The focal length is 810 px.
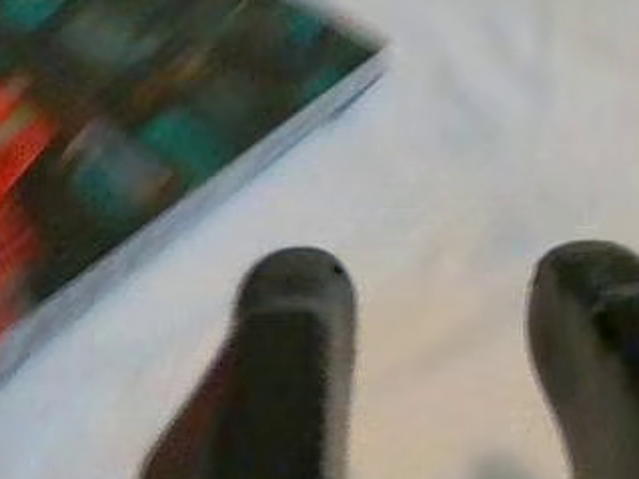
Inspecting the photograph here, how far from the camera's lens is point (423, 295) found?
0.586 ft

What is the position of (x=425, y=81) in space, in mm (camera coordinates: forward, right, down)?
(239, 32, -47)

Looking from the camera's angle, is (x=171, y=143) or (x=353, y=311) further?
(x=171, y=143)

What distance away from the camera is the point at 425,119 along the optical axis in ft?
0.739

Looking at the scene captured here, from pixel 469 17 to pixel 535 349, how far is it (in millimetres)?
173

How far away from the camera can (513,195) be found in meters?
0.205

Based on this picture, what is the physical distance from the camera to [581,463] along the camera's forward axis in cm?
9.8

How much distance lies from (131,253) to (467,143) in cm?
9.6

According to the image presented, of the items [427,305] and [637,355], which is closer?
[637,355]

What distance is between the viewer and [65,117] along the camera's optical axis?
199 mm

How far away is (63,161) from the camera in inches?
7.42

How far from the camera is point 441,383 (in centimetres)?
16.2

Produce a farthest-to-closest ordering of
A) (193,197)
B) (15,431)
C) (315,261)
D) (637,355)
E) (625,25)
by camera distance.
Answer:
(625,25) → (193,197) → (15,431) → (315,261) → (637,355)

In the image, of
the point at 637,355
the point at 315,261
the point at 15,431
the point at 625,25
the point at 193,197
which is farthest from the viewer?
the point at 625,25

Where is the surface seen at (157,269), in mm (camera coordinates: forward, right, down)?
(175, -34, 6)

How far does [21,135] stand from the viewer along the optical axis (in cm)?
19.4

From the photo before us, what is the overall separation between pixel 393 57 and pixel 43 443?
15.4cm

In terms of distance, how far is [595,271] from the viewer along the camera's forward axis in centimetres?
9.1

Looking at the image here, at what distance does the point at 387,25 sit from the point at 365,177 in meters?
0.077

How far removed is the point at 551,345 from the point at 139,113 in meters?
0.130

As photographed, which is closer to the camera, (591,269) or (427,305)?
(591,269)

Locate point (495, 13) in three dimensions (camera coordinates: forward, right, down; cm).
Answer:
(27.1, 6.0, -7.7)

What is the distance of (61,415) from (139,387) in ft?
0.047
